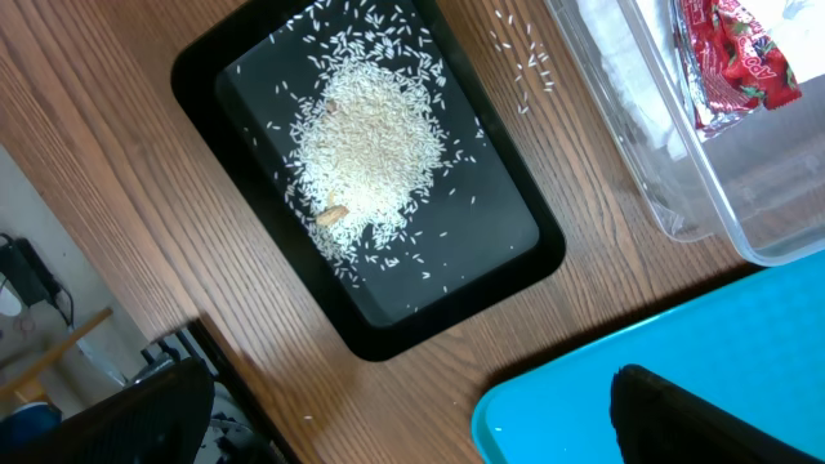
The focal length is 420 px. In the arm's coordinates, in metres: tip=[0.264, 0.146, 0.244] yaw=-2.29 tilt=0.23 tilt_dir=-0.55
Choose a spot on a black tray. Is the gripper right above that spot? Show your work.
Black tray: pixel (499, 251)
Where the gripper would land: (426, 205)
Error right in the image ≈ 0.061 m
Error up in the image ≈ -0.038 m
Image right, in the arm's axes = (cos(yaw), sin(yaw)) = (cos(-2.29), sin(-2.29)) = (-0.659, -0.752)
Image up, in the arm's axes = (-sin(yaw), cos(yaw)) = (0.752, -0.659)
Move = error right × image right + error up × image up = 0.061 × (-0.659, -0.752) + (-0.038) × (0.752, -0.659) = (-0.069, -0.021) m
Target = tip + move = (0.264, 0.146) + (-0.069, -0.021) = (0.195, 0.125) m
Length of the move = √((-0.069)² + (-0.021)²) = 0.072 m
Lined up (within 0.02 m)? 0.072 ≥ 0.02, so no
